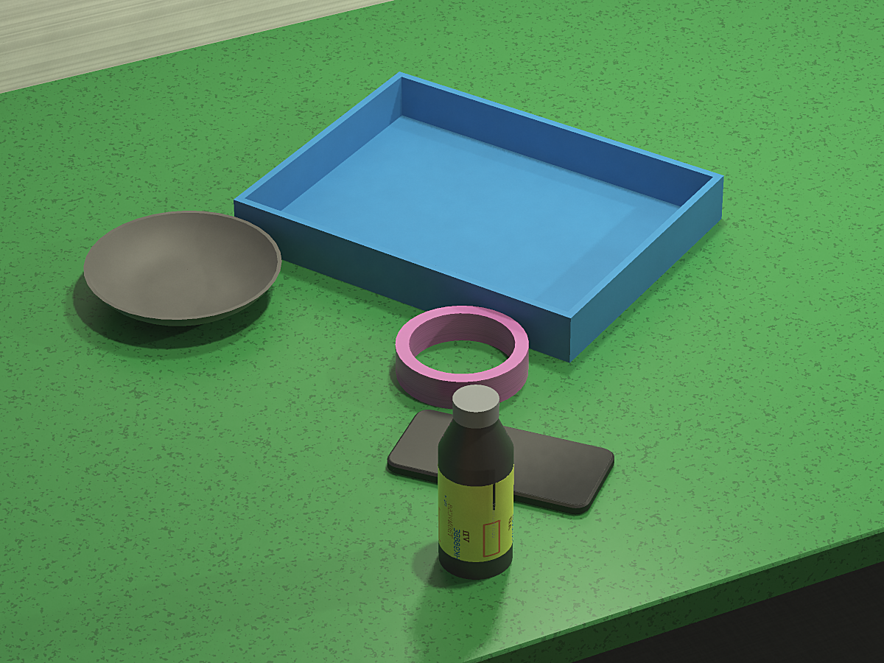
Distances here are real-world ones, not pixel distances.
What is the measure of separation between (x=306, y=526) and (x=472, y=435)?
16.4cm

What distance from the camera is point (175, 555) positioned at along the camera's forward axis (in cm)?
212.2

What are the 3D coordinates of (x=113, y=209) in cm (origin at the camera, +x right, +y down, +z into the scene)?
(-25.5, -9.4, 247.5)

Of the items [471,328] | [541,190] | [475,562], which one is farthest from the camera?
[541,190]

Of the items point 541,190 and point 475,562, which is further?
point 541,190

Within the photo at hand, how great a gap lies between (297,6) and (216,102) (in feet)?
0.482

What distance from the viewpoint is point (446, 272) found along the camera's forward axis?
2.330m

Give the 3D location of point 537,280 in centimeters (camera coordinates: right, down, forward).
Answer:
(7.1, -3.8, 238.6)

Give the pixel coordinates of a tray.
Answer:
(484, 211)

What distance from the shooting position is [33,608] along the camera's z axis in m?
2.078

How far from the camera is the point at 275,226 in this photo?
240.2 centimetres

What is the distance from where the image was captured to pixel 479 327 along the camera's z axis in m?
2.318

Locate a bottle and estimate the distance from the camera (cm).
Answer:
(475, 488), 205.7 cm

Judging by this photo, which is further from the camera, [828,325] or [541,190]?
[541,190]

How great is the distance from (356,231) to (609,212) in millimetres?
196

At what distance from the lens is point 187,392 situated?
2275 mm

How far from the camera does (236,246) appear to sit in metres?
2.406

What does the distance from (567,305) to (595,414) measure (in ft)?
0.437

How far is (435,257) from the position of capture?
241.2 cm
